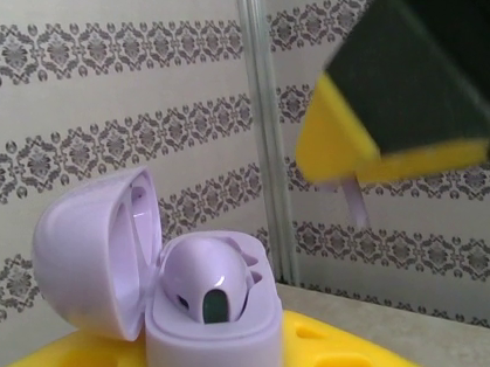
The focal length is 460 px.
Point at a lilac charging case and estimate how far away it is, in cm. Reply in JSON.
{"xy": [108, 275], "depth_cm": 6.1}
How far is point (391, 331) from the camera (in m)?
0.69
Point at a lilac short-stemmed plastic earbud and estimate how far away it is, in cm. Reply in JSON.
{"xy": [206, 279], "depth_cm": 6.3}
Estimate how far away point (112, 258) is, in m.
0.07
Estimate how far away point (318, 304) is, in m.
0.80
